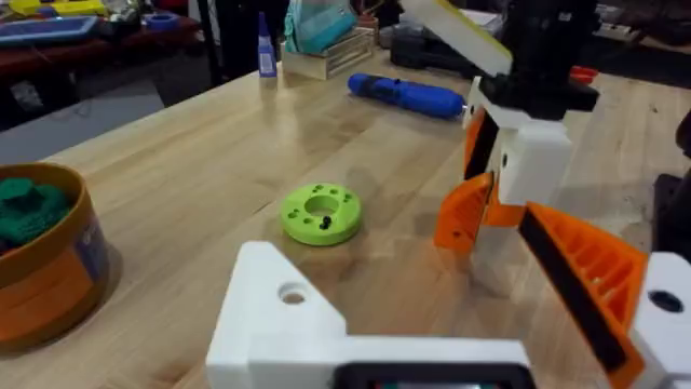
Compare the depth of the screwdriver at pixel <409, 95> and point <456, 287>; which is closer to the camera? point <456, 287>
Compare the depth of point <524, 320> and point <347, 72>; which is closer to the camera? point <524, 320>
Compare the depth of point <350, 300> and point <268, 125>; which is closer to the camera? point <350, 300>
